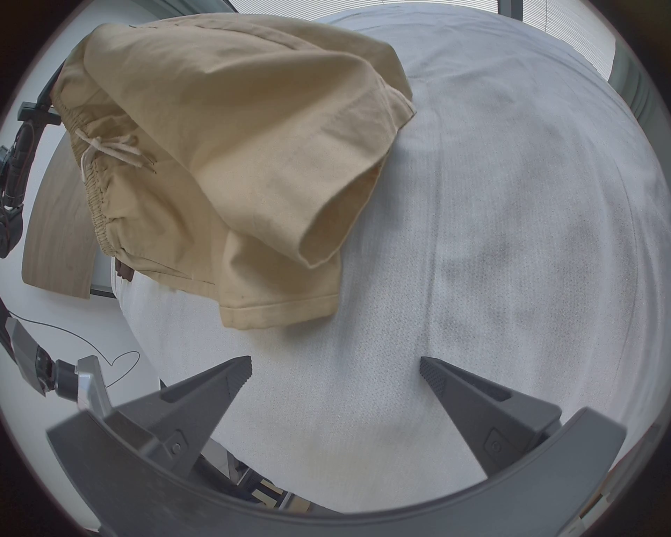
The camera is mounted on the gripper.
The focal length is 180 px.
From the camera's viewpoint, the farther of point (201, 310) and point (435, 228) is point (201, 310).
From the camera's viewpoint, the farther of point (408, 141) and point (397, 402) is point (408, 141).
Point (386, 231) is at a depth of four inches.
In camera coordinates, point (434, 227) has a depth of four inches.
As far as I can tell, point (388, 314) is four inches from the camera.
In the real scene, point (435, 228) and point (397, 402) are separated by four inches, point to point.
Measured in 3D, the distance from point (388, 314) to point (408, 141) is five inches.
